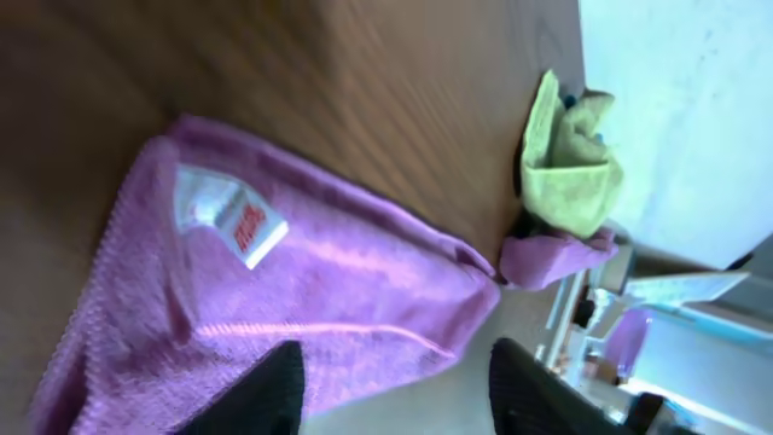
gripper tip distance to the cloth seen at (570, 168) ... 15.0 inches
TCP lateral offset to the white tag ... left: 2.2 inches
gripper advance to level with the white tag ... 1.9 inches
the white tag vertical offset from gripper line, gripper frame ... up: 0.7 inches
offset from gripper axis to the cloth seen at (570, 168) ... right: 7.5 inches, down: 2.4 inches
